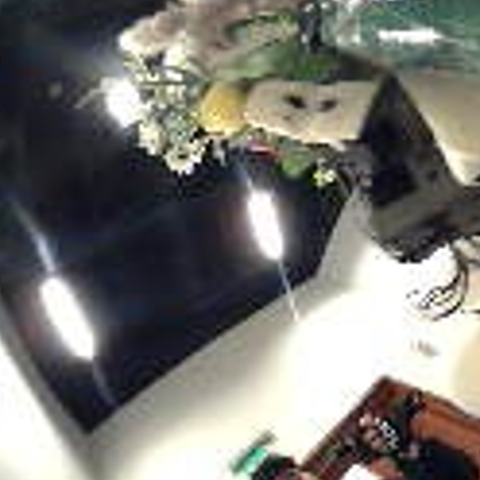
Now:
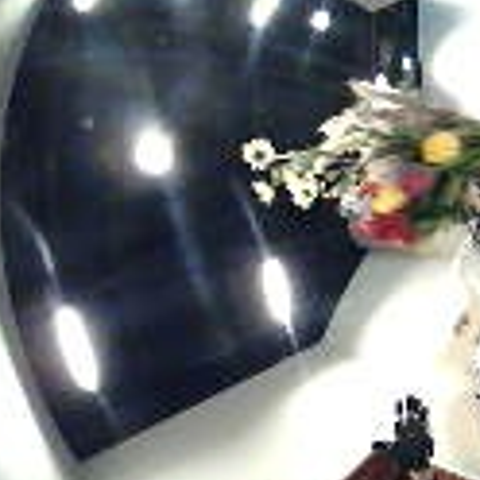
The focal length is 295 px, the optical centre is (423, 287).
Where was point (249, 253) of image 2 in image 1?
[234, 191]
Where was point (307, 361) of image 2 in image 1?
[303, 296]
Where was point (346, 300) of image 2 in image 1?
[338, 231]
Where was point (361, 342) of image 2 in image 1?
[358, 272]
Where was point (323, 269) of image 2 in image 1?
[312, 201]
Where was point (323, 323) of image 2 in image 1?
[316, 256]
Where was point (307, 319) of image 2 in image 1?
[299, 254]
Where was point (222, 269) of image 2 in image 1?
[206, 213]
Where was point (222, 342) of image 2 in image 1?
[215, 286]
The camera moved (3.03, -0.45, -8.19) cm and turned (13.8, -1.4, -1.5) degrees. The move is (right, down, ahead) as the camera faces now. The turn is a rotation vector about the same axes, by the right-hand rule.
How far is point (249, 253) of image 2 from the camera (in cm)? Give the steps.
In image 1: (234, 191)
Lens distortion: too large to triangulate
Estimated depth: about 262.1 cm
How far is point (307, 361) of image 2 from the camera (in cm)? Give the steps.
In image 1: (303, 296)
Lens distortion: too large to triangulate
Estimated depth: about 315.4 cm
